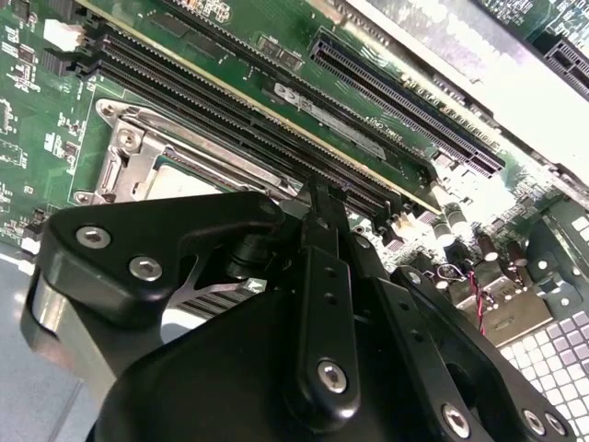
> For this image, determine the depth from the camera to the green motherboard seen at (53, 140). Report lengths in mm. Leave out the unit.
161
